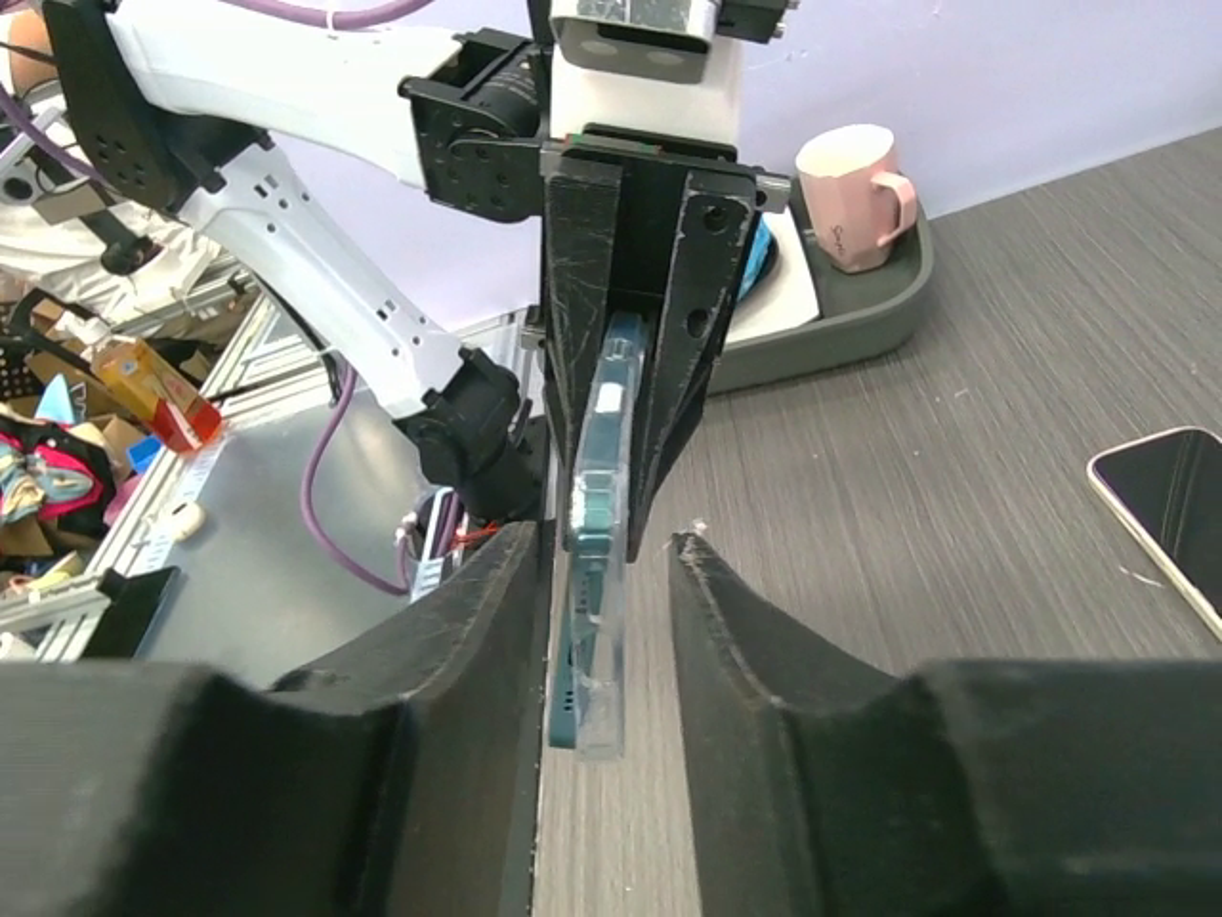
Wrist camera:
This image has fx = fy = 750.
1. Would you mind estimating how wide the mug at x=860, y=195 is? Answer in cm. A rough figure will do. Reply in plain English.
The breadth of the mug at x=860, y=195 is about 9 centimeters.
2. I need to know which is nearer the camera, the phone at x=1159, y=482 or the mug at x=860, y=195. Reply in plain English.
Between the phone at x=1159, y=482 and the mug at x=860, y=195, the one more in the foreground is the phone.
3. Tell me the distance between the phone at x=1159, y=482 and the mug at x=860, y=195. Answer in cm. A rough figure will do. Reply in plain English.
The phone at x=1159, y=482 and the mug at x=860, y=195 are 32 centimeters apart.
